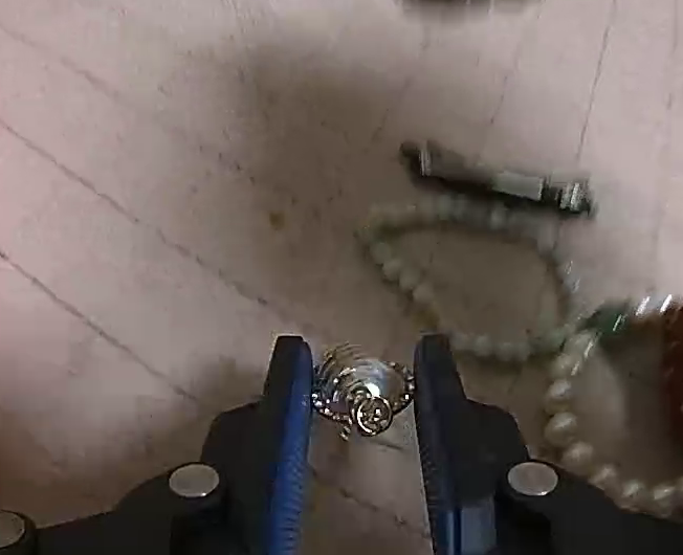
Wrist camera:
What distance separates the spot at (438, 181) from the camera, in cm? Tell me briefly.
From the lens, the spot at (438, 181) is about 19.7 cm away.
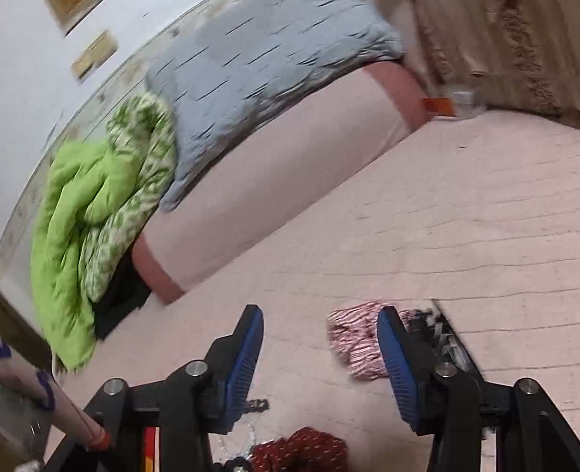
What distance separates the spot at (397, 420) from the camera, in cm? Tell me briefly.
From the lens, the spot at (397, 420) is about 17.8 cm away.
